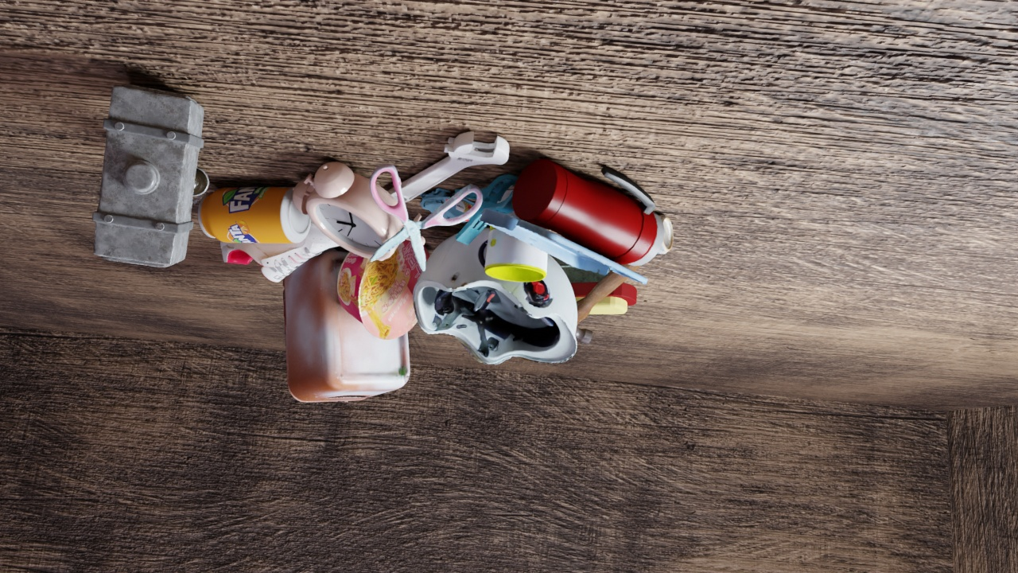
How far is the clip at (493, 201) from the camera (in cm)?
93.4
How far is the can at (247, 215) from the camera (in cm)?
103.4
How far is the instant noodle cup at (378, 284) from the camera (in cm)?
123.3
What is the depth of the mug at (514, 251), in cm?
98.1
